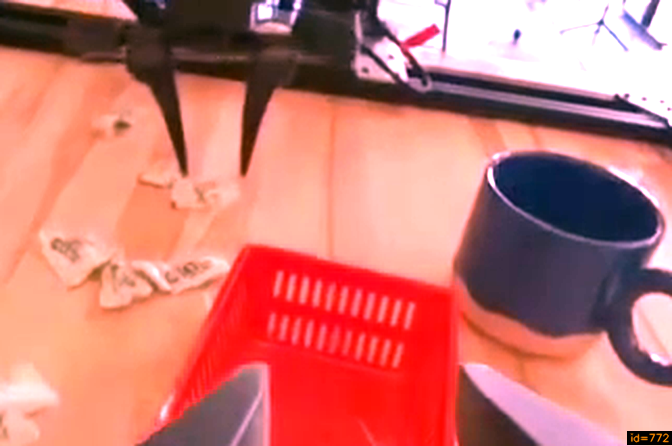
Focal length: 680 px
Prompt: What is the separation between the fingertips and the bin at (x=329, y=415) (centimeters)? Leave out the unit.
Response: 23.4

